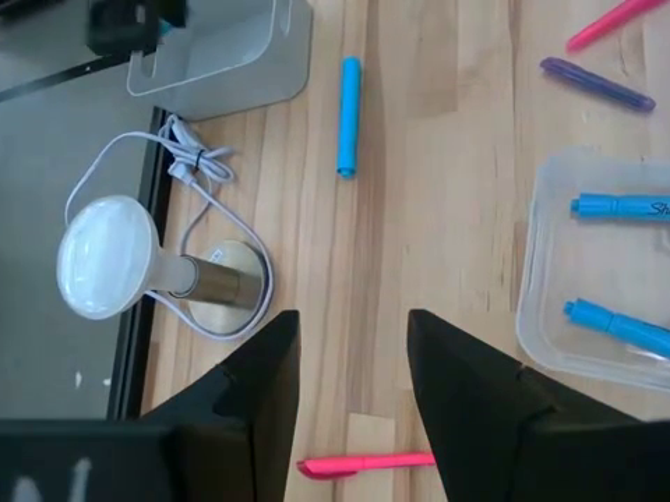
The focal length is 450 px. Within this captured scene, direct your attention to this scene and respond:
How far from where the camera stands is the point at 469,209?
1.256ft

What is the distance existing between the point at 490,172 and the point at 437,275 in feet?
0.317

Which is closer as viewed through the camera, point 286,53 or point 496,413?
point 496,413

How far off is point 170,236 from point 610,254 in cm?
43.8

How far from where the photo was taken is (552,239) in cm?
35.1

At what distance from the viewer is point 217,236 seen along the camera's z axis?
49.6 cm

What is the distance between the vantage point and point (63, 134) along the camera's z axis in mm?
2219

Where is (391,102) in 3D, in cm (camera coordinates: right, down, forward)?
(5.4, -14.2, 43.7)

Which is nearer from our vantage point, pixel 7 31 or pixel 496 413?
pixel 496 413

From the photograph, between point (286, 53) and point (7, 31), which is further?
point (7, 31)

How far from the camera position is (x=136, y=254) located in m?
0.311

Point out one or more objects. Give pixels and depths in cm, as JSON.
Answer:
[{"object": "pink marker", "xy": [365, 462], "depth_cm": 36.6}]

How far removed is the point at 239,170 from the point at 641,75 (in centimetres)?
37.4

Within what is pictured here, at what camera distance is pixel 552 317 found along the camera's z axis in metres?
0.339

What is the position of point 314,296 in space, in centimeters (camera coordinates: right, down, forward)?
(-2.0, 4.3, 42.8)

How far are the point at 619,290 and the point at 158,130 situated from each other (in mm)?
502

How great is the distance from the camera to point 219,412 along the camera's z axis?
60 mm

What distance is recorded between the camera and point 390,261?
0.403 metres
